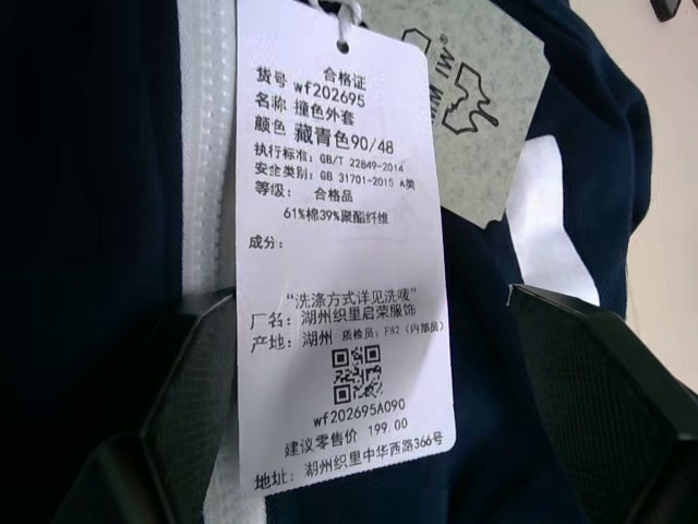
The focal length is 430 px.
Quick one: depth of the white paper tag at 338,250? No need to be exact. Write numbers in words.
Ten centimetres
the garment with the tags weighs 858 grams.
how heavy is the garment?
it weighs 858 grams.
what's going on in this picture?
a close-up of a piece of clothing with printed hang tags on it, seen between two black gripper fingers.
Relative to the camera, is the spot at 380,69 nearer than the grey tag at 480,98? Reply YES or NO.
YES
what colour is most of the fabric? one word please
navy
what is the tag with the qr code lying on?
it's lying on the dark blue garment.
